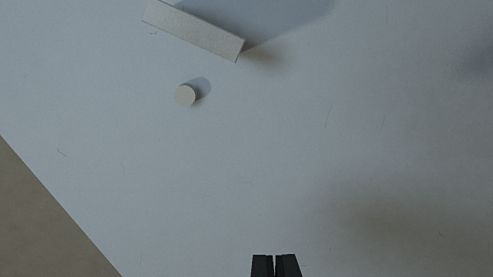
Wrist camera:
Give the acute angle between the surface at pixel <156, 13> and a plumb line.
90°.
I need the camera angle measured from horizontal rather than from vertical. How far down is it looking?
73°.
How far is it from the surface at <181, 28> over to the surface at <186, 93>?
3.2 inches.
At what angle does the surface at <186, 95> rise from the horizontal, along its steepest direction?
0°.
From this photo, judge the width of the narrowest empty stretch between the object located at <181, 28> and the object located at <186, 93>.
1.4 inches.
